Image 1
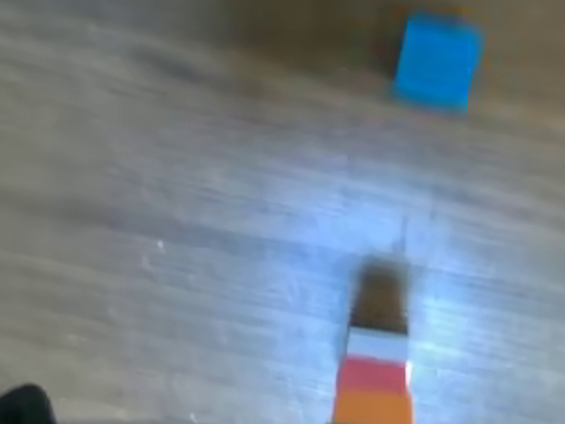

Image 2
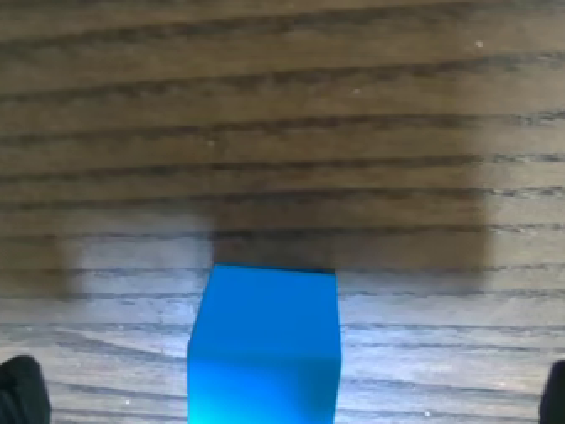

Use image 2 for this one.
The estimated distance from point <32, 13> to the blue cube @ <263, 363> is seven centimetres.
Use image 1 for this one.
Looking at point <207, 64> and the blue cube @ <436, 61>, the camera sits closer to the blue cube @ <436, 61>.
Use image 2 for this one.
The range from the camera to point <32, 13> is ten centimetres.
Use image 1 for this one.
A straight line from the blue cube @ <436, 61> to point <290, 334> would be thirteen centimetres long.
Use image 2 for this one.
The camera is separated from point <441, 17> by ten centimetres.
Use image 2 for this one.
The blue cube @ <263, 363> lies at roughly nine centimetres from the camera.
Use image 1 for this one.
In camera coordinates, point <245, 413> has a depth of twenty-eight centimetres.
